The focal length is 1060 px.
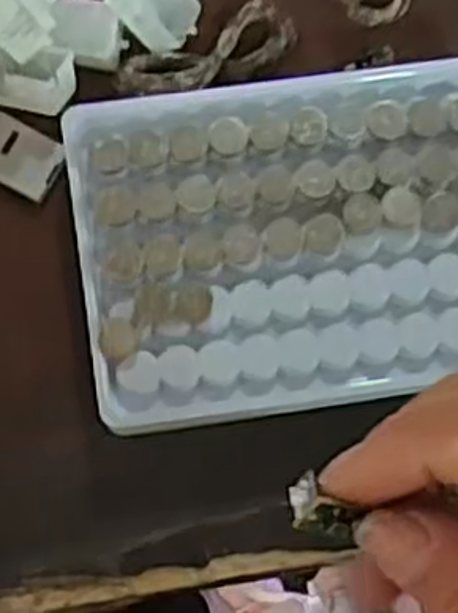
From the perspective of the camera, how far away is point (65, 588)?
309 millimetres

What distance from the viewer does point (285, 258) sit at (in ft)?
1.029

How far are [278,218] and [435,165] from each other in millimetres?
49

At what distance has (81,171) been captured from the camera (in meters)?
0.312

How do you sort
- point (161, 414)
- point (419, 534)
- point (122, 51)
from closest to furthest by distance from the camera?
point (419, 534) → point (161, 414) → point (122, 51)

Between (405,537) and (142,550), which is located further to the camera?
(142,550)

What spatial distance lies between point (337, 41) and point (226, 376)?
11.7 centimetres

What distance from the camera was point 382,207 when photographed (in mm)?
310

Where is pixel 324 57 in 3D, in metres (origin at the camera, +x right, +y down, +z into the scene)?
(0.030, -0.078, 0.347)

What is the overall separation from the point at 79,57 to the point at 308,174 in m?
0.080

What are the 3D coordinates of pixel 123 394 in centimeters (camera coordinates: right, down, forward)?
(-3.0, 2.5, 30.3)

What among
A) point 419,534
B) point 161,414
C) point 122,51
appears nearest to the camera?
point 419,534

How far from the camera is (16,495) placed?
0.311 metres

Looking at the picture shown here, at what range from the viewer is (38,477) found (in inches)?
12.29

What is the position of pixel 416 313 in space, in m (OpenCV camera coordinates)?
(0.055, 0.002, 0.313)

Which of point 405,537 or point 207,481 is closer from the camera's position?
point 405,537

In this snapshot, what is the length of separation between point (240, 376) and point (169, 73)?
3.81 inches

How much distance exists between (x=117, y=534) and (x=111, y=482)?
0.016m

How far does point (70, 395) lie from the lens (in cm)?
31.8

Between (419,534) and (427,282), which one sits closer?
(419,534)

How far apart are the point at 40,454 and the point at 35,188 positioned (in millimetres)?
81

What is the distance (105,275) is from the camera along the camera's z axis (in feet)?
1.014

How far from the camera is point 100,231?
31.0 centimetres
